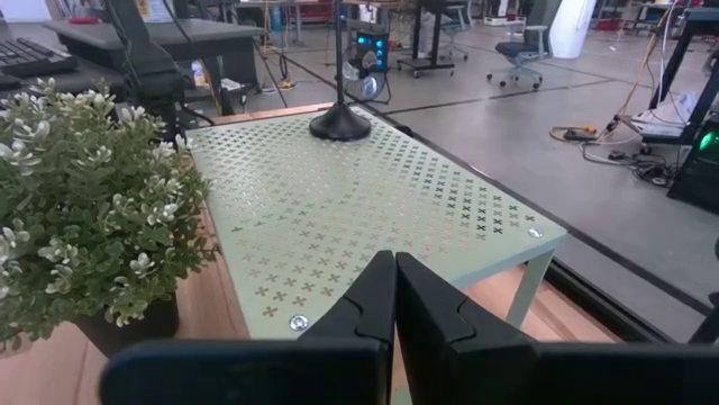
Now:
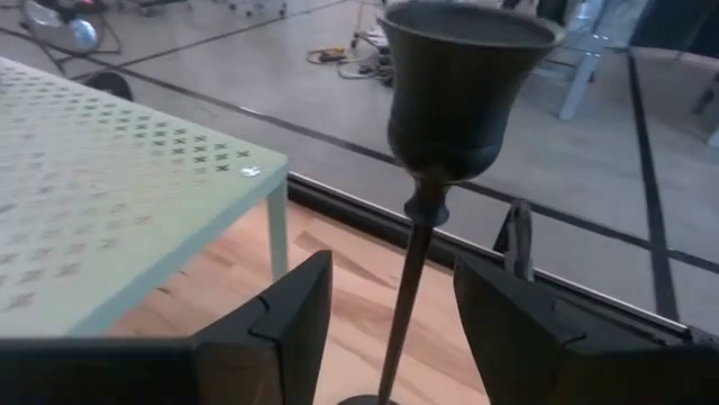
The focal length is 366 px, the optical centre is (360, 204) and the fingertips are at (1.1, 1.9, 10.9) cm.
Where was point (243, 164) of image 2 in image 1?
[530, 226]
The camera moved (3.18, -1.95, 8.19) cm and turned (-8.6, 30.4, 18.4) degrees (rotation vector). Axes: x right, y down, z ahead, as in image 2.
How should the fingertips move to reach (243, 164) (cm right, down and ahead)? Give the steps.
Same point in image 1: (530, 226)
Lens distortion: small
Without the rotation = (530, 226) rotated by (8.6, -30.4, -18.4) degrees = (318, 151)
Shift in x = 318 - 243 = 75 px
Pixels from centre = 318 - 360 = -42 px
Depth = (focal length · move right - pixels from centre · move ahead) / shift = (366 · 3.18 - (-42) · 8.19) / 75 = (1163.88 - (-343.98)) / 75 = 1507.86 / 75 = 20.1 cm
Right of the camera = (x - centre x) · depth / focal length = (243 - 360) · 20.1 / 366 = -6.4 cm
Down from the camera = (y - centre y) · depth / focal length = (164 - 204) · 20.1 / 366 = -2.2 cm
From the fingertips = (right, down, depth) - fingertips = (-6.4, -2.2, 20.1) - (1.1, 1.9, 10.9) = (-7.5, -4.1, 9.2) cm
Would the fingertips close on that exact spot? no
